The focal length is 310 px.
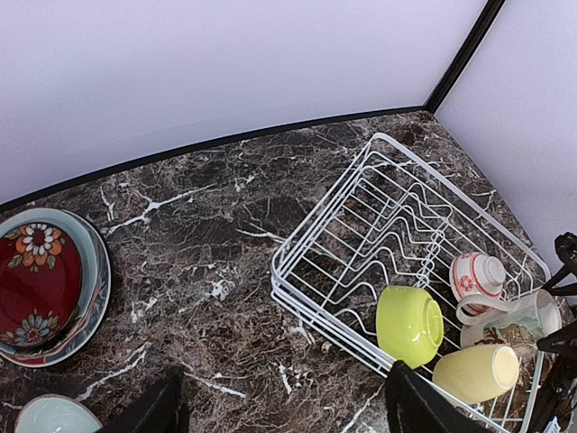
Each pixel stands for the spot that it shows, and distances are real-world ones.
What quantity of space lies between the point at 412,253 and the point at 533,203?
1.555ft

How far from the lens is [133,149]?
47.6 centimetres

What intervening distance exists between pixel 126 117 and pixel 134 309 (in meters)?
0.283

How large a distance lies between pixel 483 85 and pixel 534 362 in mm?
688

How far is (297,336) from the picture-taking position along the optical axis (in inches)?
14.99

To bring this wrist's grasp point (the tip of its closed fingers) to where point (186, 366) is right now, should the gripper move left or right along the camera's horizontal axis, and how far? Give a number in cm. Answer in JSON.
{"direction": "left", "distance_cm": 11.6}

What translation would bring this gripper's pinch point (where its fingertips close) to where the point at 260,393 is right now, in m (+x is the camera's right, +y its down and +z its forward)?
(-0.028, 0.157, 0.239)

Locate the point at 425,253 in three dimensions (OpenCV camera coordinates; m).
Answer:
(0.251, 0.063, 0.497)

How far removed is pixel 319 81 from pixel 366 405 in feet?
1.822

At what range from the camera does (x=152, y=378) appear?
1.025ft

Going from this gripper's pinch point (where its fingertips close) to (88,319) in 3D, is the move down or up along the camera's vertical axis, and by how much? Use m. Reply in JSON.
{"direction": "down", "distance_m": 0.058}

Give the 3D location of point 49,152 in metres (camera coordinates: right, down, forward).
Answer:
(-0.359, -0.102, 0.379)

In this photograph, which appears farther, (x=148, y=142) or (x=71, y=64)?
(x=148, y=142)

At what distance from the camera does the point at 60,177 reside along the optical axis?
42.9cm

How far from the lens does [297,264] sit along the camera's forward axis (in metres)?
0.437

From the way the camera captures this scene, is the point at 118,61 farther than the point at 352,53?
No

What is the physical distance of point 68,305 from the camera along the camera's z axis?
0.278 metres

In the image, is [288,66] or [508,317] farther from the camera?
[288,66]

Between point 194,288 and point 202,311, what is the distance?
3.3cm

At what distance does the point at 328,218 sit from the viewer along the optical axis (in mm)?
493

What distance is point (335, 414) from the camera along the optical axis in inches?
13.08

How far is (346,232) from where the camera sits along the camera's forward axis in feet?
1.592

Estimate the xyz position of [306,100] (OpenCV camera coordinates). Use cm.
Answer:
(5.0, -23.4, 59.0)

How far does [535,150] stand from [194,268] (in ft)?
2.686

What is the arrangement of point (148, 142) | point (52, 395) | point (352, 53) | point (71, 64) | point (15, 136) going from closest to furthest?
point (52, 395) → point (71, 64) → point (15, 136) → point (148, 142) → point (352, 53)

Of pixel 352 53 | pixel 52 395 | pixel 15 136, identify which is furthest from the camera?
pixel 352 53

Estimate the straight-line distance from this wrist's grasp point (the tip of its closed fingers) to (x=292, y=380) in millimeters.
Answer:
295
